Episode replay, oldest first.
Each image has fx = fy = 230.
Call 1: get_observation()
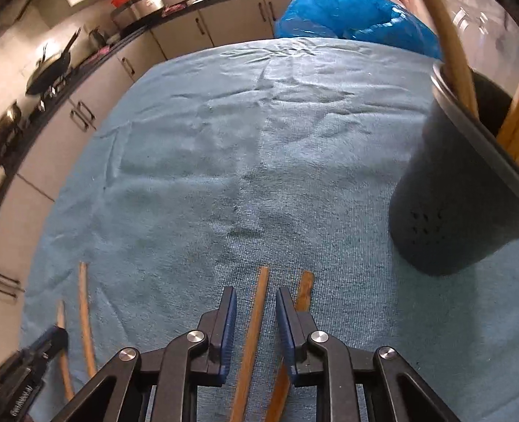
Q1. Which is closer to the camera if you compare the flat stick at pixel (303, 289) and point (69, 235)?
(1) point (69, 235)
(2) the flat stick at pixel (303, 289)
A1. 2

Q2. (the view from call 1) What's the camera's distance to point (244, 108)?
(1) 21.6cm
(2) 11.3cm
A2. 1

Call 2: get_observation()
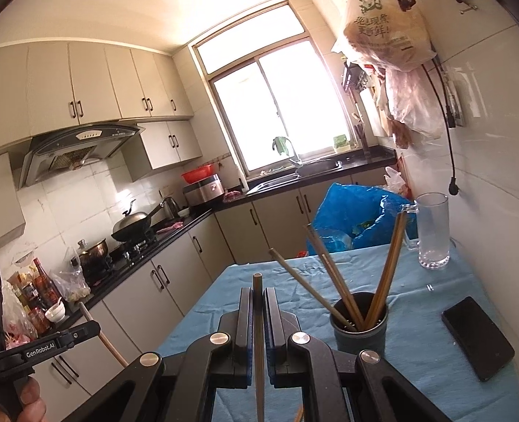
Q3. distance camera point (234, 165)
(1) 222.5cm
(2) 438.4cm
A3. 1

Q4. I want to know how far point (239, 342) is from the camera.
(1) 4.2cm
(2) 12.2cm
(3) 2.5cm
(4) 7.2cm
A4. 4

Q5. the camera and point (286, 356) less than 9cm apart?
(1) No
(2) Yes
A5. 2

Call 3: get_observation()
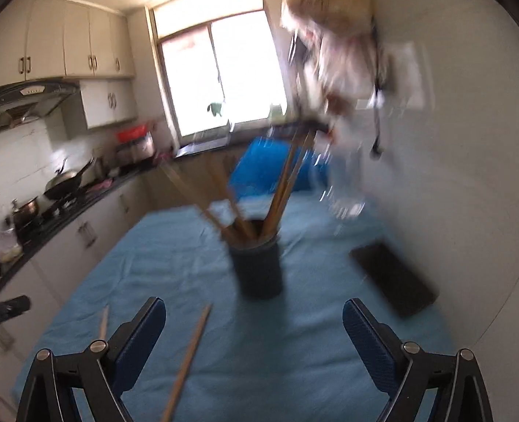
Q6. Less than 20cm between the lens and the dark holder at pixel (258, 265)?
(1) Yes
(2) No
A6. 2

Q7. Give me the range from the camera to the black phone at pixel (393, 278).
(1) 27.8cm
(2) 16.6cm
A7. 1

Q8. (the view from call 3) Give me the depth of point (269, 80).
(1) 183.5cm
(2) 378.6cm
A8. 1

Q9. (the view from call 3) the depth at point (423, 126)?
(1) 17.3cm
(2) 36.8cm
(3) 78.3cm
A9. 2

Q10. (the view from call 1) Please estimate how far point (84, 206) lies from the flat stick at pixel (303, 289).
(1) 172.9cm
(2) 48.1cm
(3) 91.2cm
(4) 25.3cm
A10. 4

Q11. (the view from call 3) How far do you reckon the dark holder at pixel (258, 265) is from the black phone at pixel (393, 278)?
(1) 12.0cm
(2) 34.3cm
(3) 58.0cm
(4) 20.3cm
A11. 4

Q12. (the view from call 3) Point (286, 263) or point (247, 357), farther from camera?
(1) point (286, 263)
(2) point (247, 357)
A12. 1

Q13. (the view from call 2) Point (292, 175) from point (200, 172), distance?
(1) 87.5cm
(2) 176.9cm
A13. 1

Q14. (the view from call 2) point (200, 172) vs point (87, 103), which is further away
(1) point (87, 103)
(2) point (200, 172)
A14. 2

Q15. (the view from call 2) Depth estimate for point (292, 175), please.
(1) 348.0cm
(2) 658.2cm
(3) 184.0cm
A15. 3

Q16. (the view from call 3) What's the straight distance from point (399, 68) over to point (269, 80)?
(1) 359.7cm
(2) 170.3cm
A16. 2

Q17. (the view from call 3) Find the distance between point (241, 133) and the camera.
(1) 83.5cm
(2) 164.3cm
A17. 2

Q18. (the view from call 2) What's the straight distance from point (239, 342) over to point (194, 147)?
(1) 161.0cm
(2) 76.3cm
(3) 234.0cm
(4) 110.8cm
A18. 3

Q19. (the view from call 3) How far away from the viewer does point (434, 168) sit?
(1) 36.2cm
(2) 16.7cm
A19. 1

